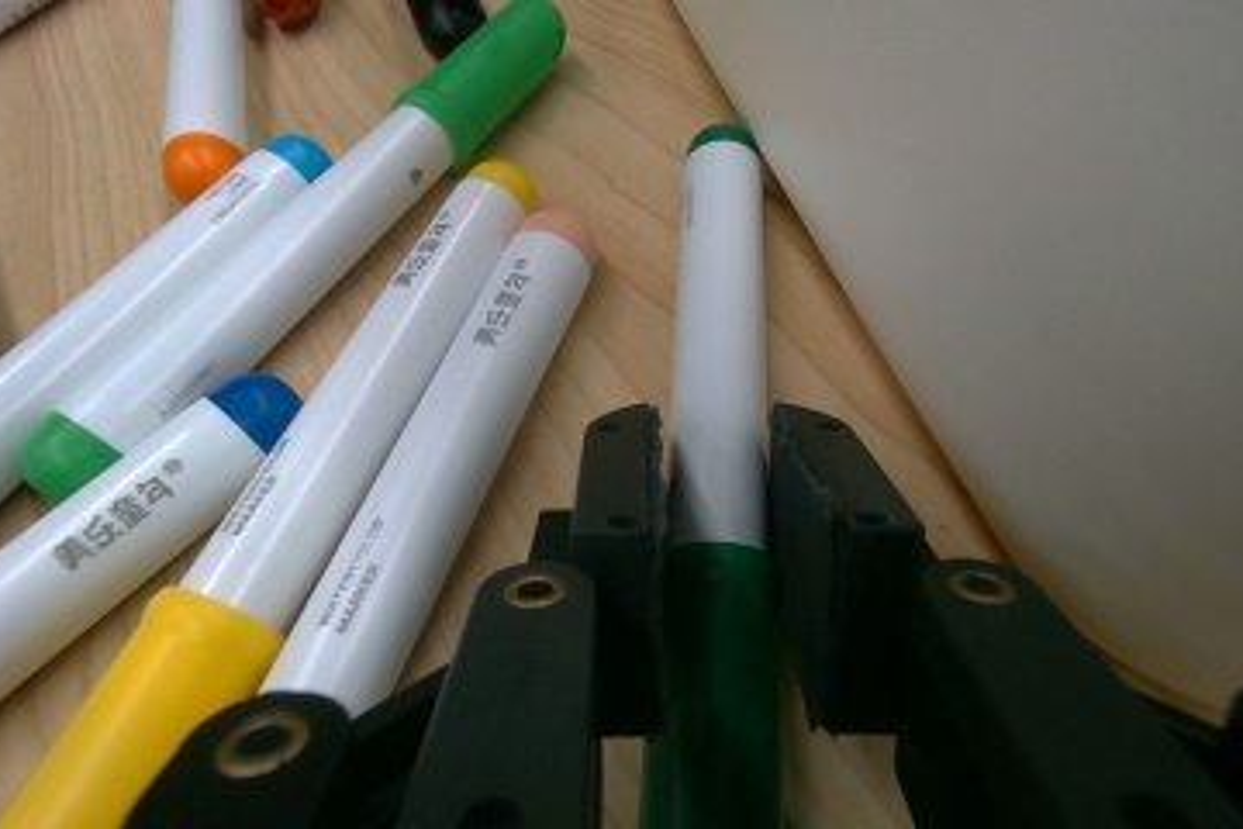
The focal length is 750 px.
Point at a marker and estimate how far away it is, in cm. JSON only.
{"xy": [5, 616], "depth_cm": 9.3}
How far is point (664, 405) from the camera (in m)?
0.114
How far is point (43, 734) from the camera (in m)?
0.098
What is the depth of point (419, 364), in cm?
11.5
